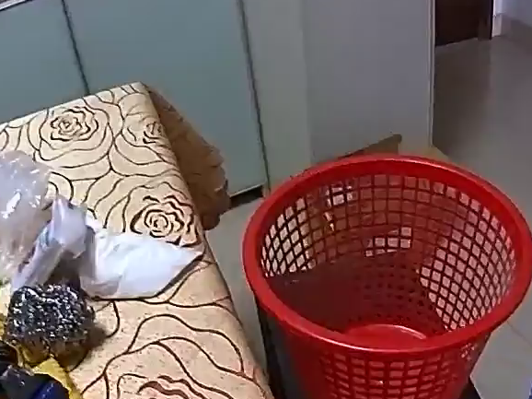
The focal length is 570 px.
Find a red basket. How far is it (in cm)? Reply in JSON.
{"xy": [384, 267], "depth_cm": 52.6}
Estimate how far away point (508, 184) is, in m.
1.521
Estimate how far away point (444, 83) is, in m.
2.018
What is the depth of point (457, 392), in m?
0.414
